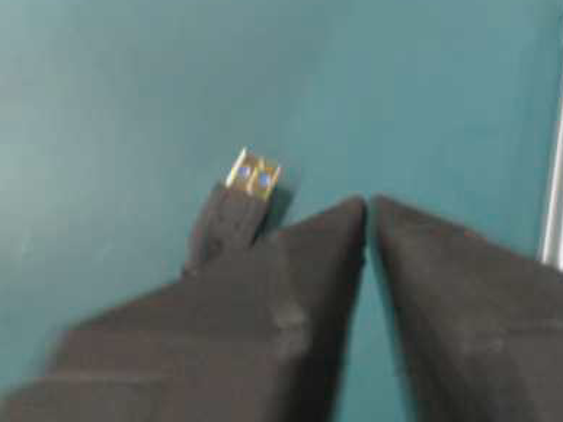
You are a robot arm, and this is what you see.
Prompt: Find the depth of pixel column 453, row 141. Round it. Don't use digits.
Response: Twenty-eight centimetres

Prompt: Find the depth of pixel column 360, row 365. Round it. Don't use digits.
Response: Twenty-three centimetres

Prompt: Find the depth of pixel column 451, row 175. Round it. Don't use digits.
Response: Twenty-seven centimetres

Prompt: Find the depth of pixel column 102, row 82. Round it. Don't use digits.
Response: Twenty-nine centimetres

